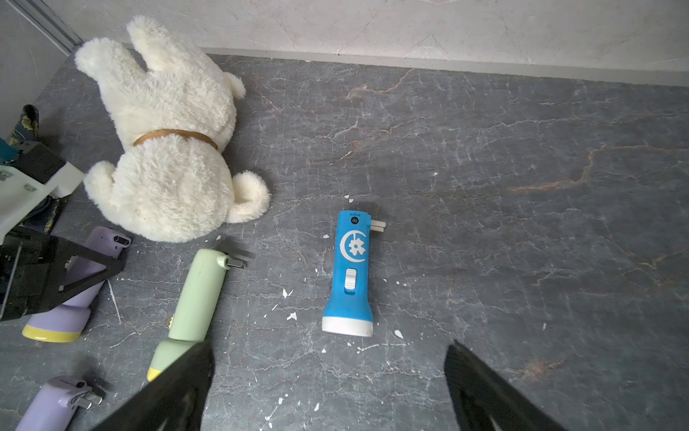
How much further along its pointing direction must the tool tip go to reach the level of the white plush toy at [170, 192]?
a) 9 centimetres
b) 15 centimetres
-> b
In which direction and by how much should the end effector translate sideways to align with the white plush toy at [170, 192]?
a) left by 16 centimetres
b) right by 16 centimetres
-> a
